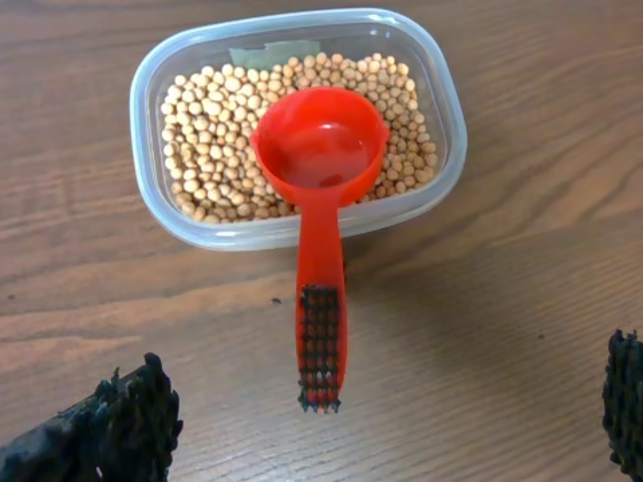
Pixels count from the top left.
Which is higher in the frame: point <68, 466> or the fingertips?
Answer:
the fingertips
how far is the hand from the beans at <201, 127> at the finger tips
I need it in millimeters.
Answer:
183 millimeters
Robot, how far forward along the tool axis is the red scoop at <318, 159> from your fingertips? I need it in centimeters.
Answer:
16.1 centimeters
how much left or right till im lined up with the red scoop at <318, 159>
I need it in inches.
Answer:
1.3 inches to the left
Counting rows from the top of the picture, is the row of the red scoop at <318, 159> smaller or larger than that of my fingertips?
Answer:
smaller
